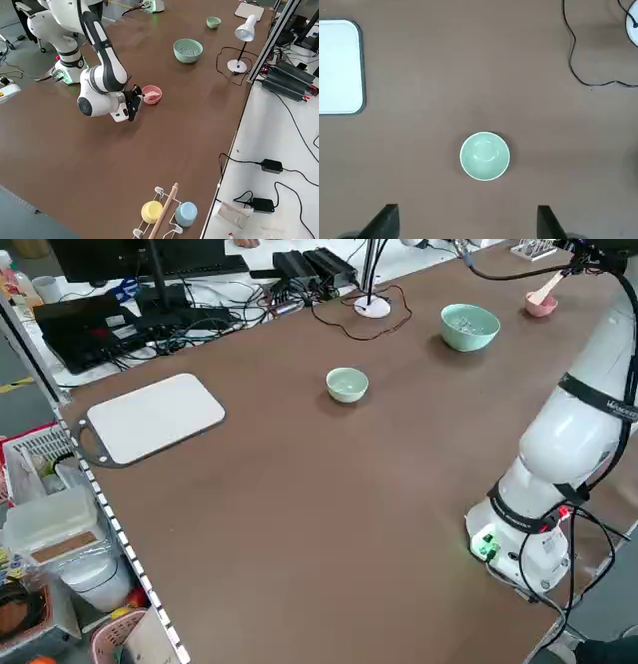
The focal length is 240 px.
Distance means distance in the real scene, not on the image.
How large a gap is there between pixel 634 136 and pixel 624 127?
0.04 metres

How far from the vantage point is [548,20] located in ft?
1.95

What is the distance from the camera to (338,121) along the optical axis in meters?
0.64

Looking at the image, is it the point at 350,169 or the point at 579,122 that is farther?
the point at 350,169

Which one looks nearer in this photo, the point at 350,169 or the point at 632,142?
the point at 632,142

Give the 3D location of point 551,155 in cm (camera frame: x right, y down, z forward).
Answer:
(19.2, 9.6, 60.9)

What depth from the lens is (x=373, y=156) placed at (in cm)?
63.7

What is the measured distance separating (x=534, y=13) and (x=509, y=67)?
0.14 metres

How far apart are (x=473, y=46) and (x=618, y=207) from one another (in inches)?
22.45

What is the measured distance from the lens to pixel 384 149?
635mm

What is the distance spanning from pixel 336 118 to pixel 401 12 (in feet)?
1.09

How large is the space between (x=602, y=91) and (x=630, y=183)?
0.834 ft

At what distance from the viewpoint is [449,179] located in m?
0.63

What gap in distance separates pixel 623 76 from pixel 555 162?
276mm

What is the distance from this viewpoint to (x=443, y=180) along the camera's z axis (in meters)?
0.63

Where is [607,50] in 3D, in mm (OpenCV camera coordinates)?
(321, -172, 588)

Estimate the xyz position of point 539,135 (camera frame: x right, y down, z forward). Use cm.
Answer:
(16.0, 4.1, 60.9)

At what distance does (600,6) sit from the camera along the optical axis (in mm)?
585

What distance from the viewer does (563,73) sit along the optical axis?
59.8cm

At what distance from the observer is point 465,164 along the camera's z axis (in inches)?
23.15
